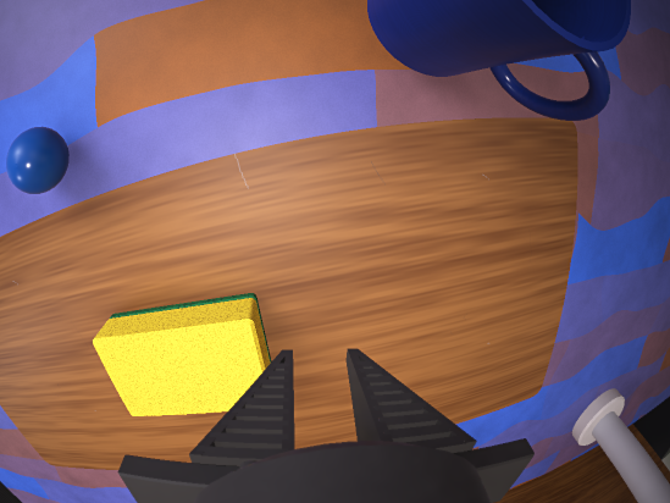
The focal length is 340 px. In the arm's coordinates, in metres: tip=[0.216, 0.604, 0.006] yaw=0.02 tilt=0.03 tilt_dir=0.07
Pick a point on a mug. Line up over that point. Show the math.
Mug: pixel (500, 22)
Going straight down, the gripper lands at: (301, 255)
Offset right in the picture ≈ 0.057 m
Offset up in the picture ≈ 0.115 m
Picture right, in the arm's axes = (cos(yaw), sin(yaw)) = (cos(0.02), sin(0.02)) = (1.000, 0.020)
Picture up, in the arm's axes = (-sin(yaw), cos(yaw)) = (-0.020, 1.000)
Move = offset right × picture right + offset up × picture up = 0.057 × (1.000, 0.020) + 0.115 × (-0.020, 1.000) = (0.055, 0.116) m
New position = tip + move = (0.216, 0.604) + (0.055, 0.116) = (0.271, 0.720) m
Distance to move = √(0.055² + 0.116²) = 0.128 m
Lined up already (within 0.02 m)? 0.128 ≥ 0.02, so no
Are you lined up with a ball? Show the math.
Ball: pixel (37, 160)
Going straight down, the gripper lands at: (301, 255)
Offset right in the picture ≈ -0.140 m
Offset up in the picture ≈ 0.073 m
Picture right, in the arm's axes = (cos(yaw), sin(yaw)) = (cos(0.02), sin(0.02)) = (1.000, 0.020)
Picture up, in the arm's axes = (-sin(yaw), cos(yaw)) = (-0.020, 1.000)
Move = offset right × picture right + offset up × picture up = -0.140 × (1.000, 0.020) + 0.073 × (-0.020, 1.000) = (-0.141, 0.070) m
New position = tip + move = (0.216, 0.604) + (-0.141, 0.070) = (0.075, 0.674) m
Distance to move = √((-0.141)² + 0.070²) = 0.157 m
Lined up (within 0.02 m)? 0.157 ≥ 0.02, so no
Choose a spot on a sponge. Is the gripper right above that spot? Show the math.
Sponge: pixel (184, 354)
Going straight down, the gripper lands at: (301, 255)
Offset right in the picture ≈ -0.070 m
Offset up in the picture ≈ -0.047 m
Picture right, in the arm's axes = (cos(yaw), sin(yaw)) = (cos(0.02), sin(0.02)) = (1.000, 0.020)
Picture up, in the arm's axes = (-sin(yaw), cos(yaw)) = (-0.020, 1.000)
Move = offset right × picture right + offset up × picture up = -0.070 × (1.000, 0.020) + (-0.047) × (-0.020, 1.000) = (-0.069, -0.048) m
New position = tip + move = (0.216, 0.604) + (-0.069, -0.048) = (0.147, 0.556) m
Distance to move = √((-0.069)² + (-0.048)²) = 0.084 m
Lined up (within 0.02 m)? 0.084 ≥ 0.02, so no
